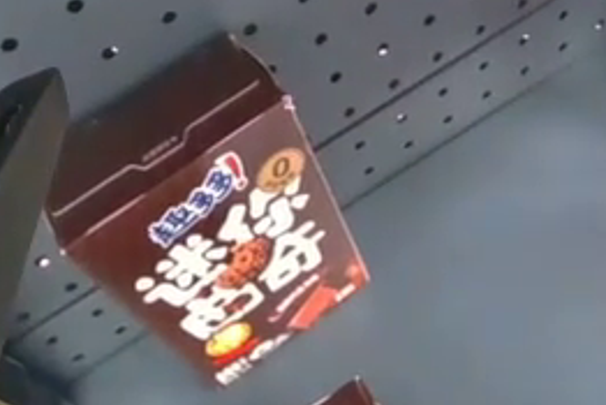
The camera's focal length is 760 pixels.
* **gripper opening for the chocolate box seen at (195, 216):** 8.9 centimeters
